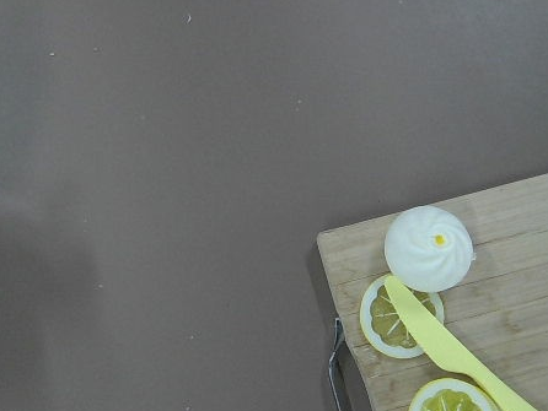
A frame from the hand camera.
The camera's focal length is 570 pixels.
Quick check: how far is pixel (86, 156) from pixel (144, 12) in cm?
about 13.7 centimeters

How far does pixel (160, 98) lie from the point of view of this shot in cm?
about 46.7 centimeters

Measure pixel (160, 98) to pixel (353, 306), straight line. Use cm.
about 22.7 centimeters

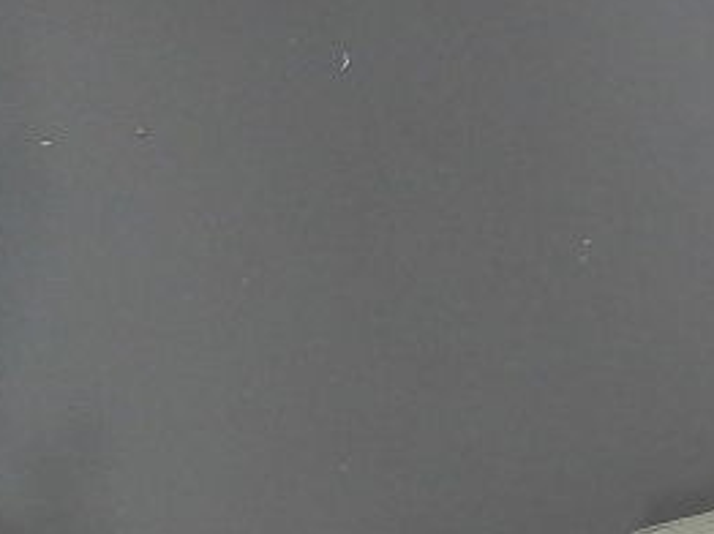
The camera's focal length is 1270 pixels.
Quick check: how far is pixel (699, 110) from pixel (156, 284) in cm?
about 21.5 centimeters

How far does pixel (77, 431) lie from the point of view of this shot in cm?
about 47.2 centimeters

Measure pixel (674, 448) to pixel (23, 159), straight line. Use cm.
about 27.3 centimeters

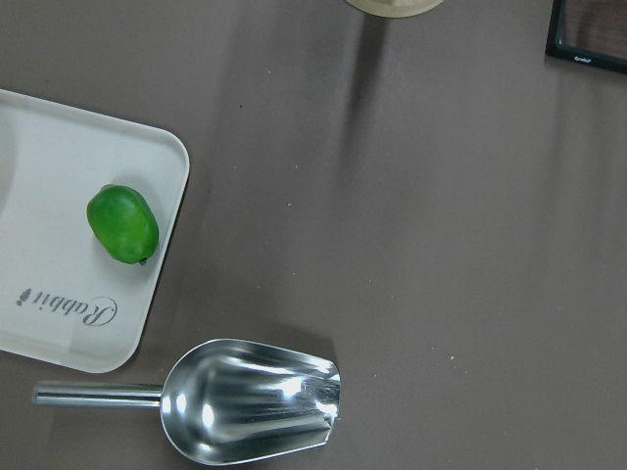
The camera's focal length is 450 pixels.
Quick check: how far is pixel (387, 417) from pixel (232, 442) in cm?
about 13.4 centimeters

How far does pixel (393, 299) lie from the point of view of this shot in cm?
about 41.1 centimeters

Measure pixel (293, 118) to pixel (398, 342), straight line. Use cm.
about 22.8 centimeters

